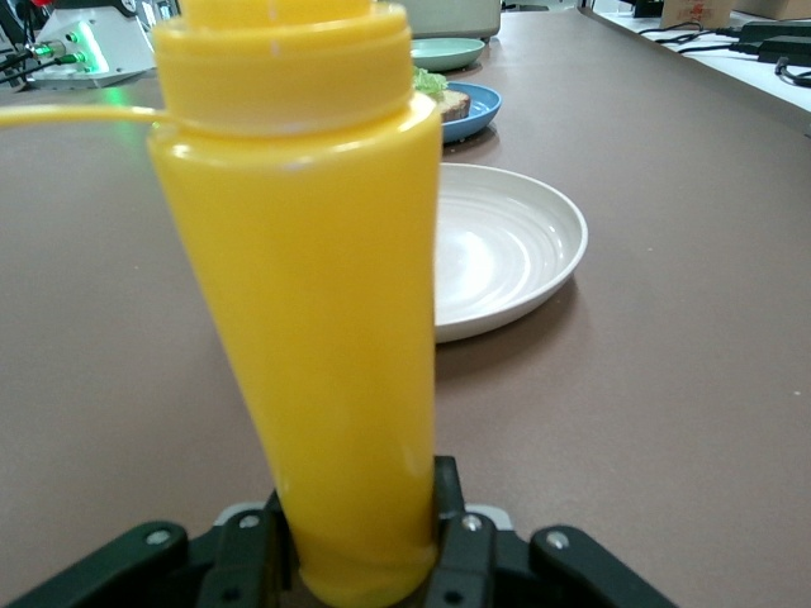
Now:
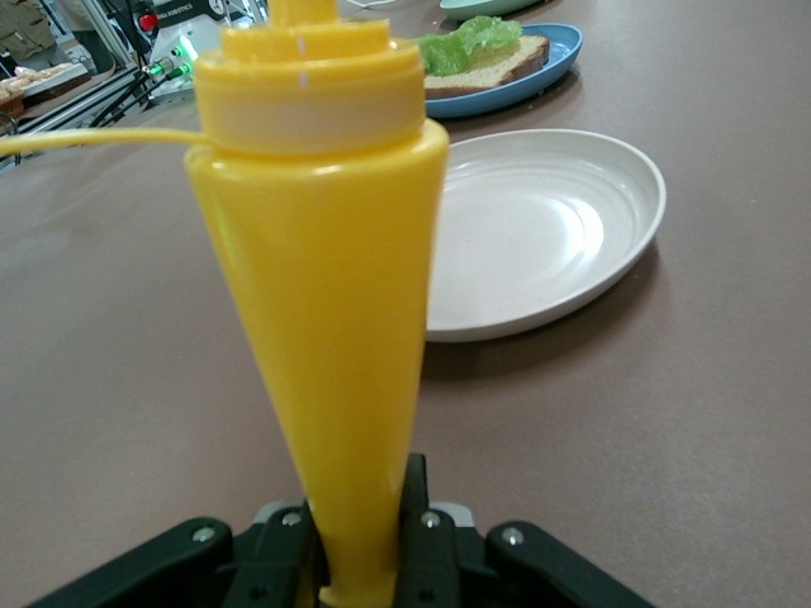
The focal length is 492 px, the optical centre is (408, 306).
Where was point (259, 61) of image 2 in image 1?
moved
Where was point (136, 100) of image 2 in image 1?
[6, 79]
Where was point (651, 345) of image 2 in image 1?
[575, 360]
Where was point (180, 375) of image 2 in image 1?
[48, 367]
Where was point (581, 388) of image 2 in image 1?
[512, 396]
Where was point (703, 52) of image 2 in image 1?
[600, 131]
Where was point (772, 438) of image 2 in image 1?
[686, 444]
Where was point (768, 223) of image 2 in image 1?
[664, 268]
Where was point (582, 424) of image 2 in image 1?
[516, 430]
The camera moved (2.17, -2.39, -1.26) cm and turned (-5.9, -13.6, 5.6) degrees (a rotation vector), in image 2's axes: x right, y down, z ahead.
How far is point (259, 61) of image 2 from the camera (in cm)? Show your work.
Match in image 1: it moved, so can't triangulate
Depth ≈ 6.3 cm
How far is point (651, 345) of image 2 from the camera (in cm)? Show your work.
Match in image 1: (575, 360)
Lens distortion: small
With the camera's turn undone = (575, 360) rotated by (5.9, 13.6, -5.6) degrees = (721, 288)
Disparity in x = 721 − 651 = 70 px
Pixels from centre = 721 − 408 = 313 px
Depth = (focal length × move right − pixels from centre × move ahead) ÷ disparity = (492 × 2.17 − 313 × (-1.26)) ÷ 70 = (1067.64 − (-394.38)) ÷ 70 = 1462.02 ÷ 70 = 20.9 cm
